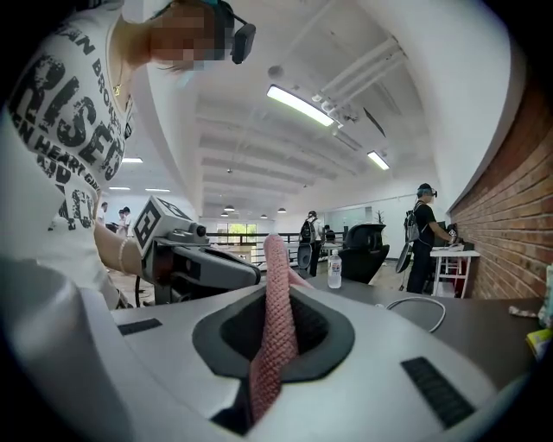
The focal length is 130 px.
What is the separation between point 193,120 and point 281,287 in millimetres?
3366

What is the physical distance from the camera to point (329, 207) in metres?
5.432

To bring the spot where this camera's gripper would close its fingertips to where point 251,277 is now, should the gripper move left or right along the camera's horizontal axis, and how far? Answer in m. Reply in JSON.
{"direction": "left", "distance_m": 0.020}

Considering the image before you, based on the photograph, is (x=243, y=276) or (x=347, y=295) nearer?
(x=243, y=276)

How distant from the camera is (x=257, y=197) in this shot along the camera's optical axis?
5.817 m

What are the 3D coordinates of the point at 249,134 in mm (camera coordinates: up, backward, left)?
(2060, -2781, 702)

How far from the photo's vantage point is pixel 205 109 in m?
1.813

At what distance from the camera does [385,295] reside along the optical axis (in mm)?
442

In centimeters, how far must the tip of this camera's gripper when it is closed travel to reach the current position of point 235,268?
3.7

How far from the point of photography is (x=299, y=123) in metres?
2.497

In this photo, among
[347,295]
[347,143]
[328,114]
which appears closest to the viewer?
[347,295]

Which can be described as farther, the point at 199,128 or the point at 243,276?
the point at 199,128

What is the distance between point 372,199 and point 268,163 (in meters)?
4.143

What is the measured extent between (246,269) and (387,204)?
5.493 metres

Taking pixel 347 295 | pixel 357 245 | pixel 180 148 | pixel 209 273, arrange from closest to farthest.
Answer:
pixel 209 273 < pixel 347 295 < pixel 357 245 < pixel 180 148

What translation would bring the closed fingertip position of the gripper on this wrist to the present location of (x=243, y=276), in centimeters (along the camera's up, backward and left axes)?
(-0.3, -1.2, 2.7)

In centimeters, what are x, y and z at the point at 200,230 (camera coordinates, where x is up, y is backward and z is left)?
(-1.7, -18.7, 12.4)

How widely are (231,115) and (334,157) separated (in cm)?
324.1

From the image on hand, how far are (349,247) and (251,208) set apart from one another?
210.03 inches

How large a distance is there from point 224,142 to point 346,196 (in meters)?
4.943

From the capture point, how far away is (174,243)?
0.403ft

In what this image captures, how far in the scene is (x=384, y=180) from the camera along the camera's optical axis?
151.91 inches

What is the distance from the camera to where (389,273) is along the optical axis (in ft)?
8.740

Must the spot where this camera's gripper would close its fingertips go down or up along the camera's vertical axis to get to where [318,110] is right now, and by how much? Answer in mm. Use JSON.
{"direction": "up", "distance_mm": 1734}

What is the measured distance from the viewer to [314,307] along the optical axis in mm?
64

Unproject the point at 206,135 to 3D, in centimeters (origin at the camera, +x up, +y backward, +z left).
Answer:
(210.2, -270.7, 179.9)

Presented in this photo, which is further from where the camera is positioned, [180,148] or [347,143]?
[347,143]
